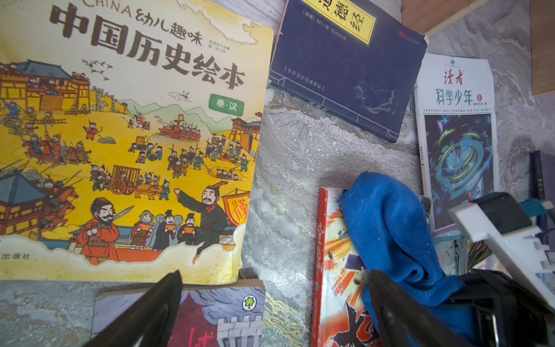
> How far off is the surface at (485, 36) from whoever took this picture?
0.351 m.
> What depth would a depth sensor at the camera report for the surface at (487, 273)?
0.195 m.
> Depth of the surface at (427, 103) from the viewer?
0.281 m.
> How far are the surface at (487, 273) and the surface at (129, 16) from each other?
0.393 m.
